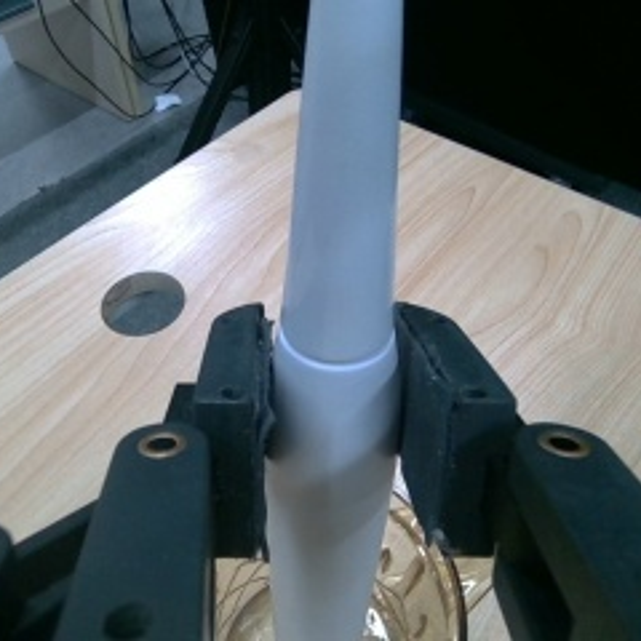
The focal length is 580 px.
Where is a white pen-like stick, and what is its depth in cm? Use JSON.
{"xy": [329, 468], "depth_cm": 9.4}
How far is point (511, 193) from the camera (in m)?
0.39
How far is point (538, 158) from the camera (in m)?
1.24
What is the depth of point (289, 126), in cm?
44.9
